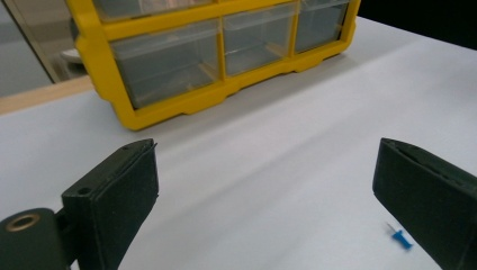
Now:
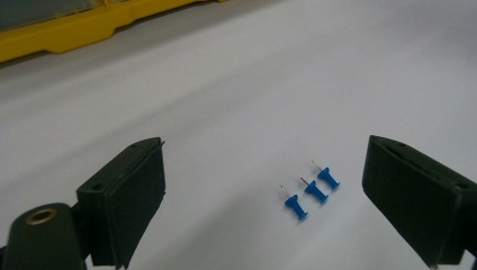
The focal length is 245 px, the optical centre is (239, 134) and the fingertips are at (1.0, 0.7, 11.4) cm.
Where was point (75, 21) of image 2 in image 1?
[202, 94]
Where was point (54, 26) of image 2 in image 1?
[189, 97]
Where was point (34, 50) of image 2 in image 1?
[176, 113]
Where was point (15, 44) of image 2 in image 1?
[168, 110]
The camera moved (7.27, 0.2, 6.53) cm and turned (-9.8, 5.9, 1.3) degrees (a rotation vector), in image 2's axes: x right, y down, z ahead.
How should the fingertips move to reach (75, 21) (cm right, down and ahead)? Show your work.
In image 1: (202, 94)
Lens distortion: small
Corrected for the turn = (202, 94) rotated by (9.8, -5.9, -1.3) degrees = (172, 49)
Shift in x = 172 - 75 = 97 px
Pixels from centre = 172 - 239 = -67 px
Depth = (focal length * move right - pixels from centre * move ahead) / shift = (245 * 7.27 - (-67) * 6.53) / 97 = (1781.15 - (-437.51)) / 97 = 2218.66 / 97 = 22.9 cm
Right of the camera ≈ -15.4 cm
Down from the camera ≈ -10.7 cm
Offset = (right, down, depth) - fingertips = (-15.4, -10.7, 22.9) - (1.0, 0.7, 11.4) = (-16.4, -11.4, 11.5) cm
Would closing now pinch that exact spot? no
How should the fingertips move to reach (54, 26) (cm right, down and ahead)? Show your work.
In image 1: (189, 97)
Lens distortion: small
Corrected for the turn = (189, 97) rotated by (9.8, -5.9, -1.3) degrees = (158, 52)
Shift in x = 158 - 54 = 104 px
Pixels from centre = 158 - 239 = -81 px
Depth = (focal length * move right - pixels from centre * move ahead) / shift = (245 * 7.27 - (-81) * 6.53) / 104 = (1781.15 - (-528.93)) / 104 = 2310.08 / 104 = 22.2 cm
Right of the camera ≈ -16.9 cm
Down from the camera ≈ -10.0 cm
Offset = (right, down, depth) - fingertips = (-16.9, -10.0, 22.2) - (1.0, 0.7, 11.4) = (-17.9, -10.7, 10.8) cm
Would closing now pinch that exact spot? no
